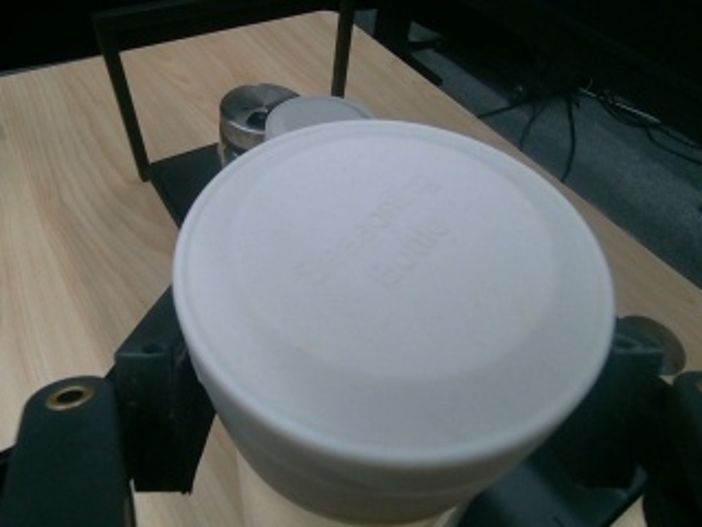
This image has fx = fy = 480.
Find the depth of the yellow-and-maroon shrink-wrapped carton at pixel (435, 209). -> No yellow-and-maroon shrink-wrapped carton in view, so I can't say.
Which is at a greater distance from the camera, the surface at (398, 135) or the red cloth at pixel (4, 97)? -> I'd need a view that shows the red cloth, and this one doesn't.
